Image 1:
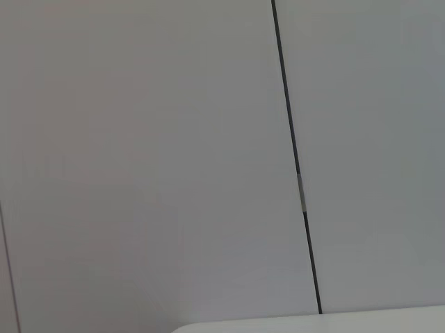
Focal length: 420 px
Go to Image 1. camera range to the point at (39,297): 59.1 cm
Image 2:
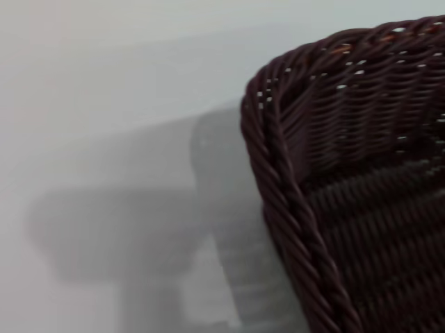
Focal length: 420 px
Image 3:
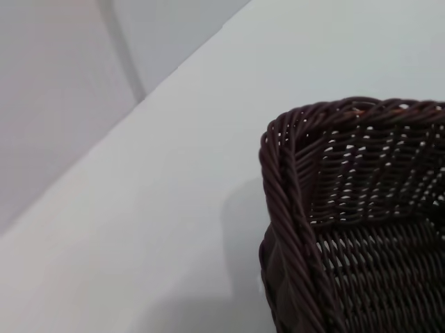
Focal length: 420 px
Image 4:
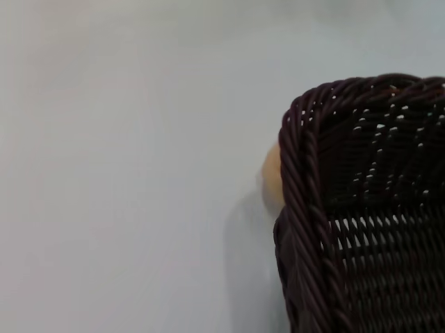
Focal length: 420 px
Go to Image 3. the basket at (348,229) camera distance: 35.4 cm
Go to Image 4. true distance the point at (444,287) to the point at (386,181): 8.7 cm
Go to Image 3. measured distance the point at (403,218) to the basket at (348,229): 4.7 cm
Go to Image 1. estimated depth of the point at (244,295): 53.3 cm
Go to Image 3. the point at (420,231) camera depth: 34.7 cm
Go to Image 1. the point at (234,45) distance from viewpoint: 48.4 cm
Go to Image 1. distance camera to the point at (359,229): 49.7 cm
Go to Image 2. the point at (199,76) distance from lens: 34.6 cm
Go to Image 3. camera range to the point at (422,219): 35.4 cm
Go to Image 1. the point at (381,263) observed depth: 49.4 cm
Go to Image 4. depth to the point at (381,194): 33.9 cm
